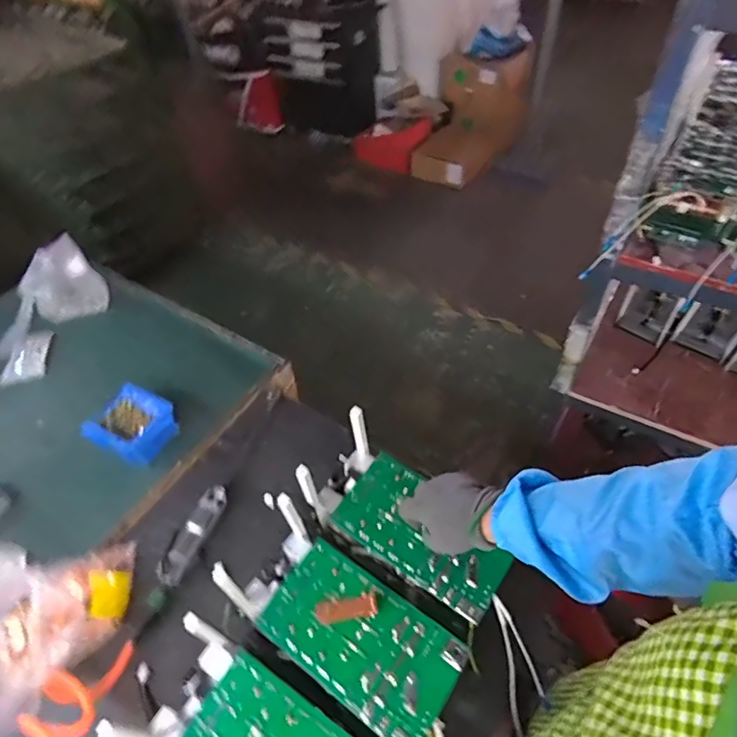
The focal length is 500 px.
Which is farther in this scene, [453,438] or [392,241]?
[392,241]

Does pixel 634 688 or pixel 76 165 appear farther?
pixel 76 165

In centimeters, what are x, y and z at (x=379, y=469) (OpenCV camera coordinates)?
(1.6, 14.3, 70.2)

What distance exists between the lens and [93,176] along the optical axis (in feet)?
7.139

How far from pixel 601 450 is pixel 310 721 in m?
1.333

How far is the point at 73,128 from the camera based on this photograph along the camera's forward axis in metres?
2.047

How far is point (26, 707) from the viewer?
605 millimetres

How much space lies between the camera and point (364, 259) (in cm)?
243.8

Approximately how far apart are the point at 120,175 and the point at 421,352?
1577 mm

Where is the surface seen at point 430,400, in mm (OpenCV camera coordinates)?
(244, 126, 1937)

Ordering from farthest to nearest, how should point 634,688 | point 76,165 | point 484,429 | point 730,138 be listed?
point 76,165
point 484,429
point 730,138
point 634,688

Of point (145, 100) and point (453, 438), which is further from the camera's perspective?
point (145, 100)

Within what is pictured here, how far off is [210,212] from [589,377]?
206.2 centimetres

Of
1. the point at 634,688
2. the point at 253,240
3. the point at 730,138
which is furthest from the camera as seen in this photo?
the point at 253,240

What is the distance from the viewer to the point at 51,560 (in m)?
0.875

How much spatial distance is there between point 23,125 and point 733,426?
255.5 centimetres

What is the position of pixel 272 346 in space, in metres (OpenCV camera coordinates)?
(-0.409, -0.092, 2.119)

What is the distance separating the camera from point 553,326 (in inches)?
88.55

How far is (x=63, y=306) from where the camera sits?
1156 mm

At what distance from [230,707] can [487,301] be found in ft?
6.656

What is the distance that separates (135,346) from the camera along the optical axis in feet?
3.870

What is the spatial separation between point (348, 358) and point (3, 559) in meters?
1.446

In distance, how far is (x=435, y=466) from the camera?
1.835 m
